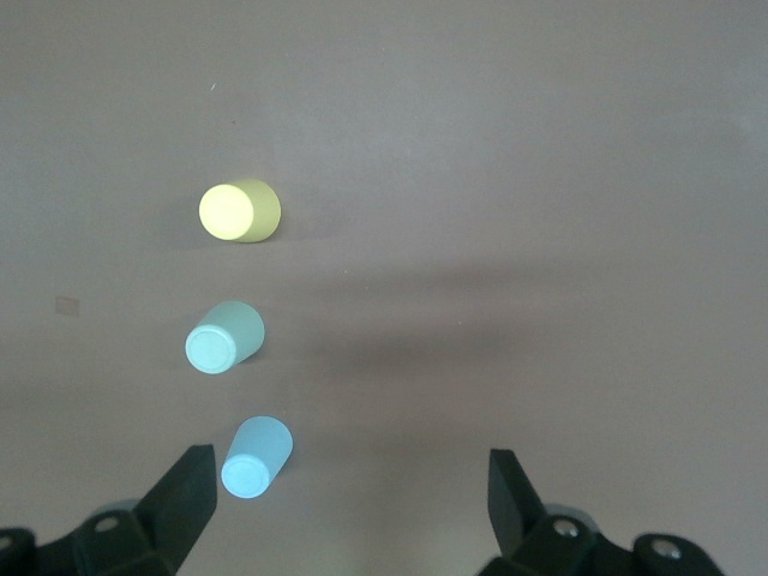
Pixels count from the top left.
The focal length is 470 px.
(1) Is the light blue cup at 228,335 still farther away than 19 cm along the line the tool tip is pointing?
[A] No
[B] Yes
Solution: B
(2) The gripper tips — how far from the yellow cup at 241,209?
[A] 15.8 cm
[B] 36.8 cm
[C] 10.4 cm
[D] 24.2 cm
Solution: B
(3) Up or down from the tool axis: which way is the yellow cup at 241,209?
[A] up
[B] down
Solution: A
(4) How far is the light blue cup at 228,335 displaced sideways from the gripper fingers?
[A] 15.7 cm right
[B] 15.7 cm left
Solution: B
